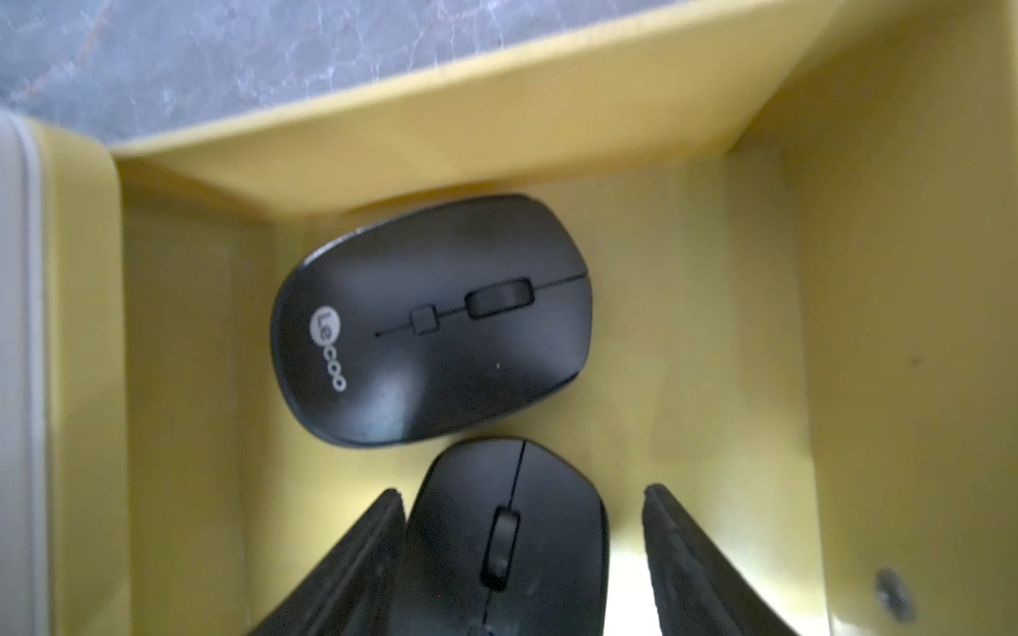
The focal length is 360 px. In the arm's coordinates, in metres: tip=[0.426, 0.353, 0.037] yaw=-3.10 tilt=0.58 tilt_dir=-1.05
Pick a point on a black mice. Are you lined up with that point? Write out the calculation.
Black mice: pixel (432, 316)
Where the gripper would land: (517, 512)
Offset right in the picture ≈ -0.022 m
Offset up in the picture ≈ 0.048 m
Picture right, in the arm's axes = (cos(yaw), sin(yaw)) = (cos(-3.10), sin(-3.10)) = (-0.999, -0.042)
Picture up, in the arm's axes = (-sin(yaw), cos(yaw)) = (0.042, -0.999)
Move = offset right × picture right + offset up × picture up = -0.022 × (-0.999, -0.042) + 0.048 × (0.042, -0.999) = (0.024, -0.047) m
New position = tip + move = (0.426, 0.353) + (0.024, -0.047) = (0.450, 0.306) m
Distance to move = √(0.024² + (-0.047)²) = 0.053 m
Lined up (within 0.02 m)? 0.053 ≥ 0.02, so no
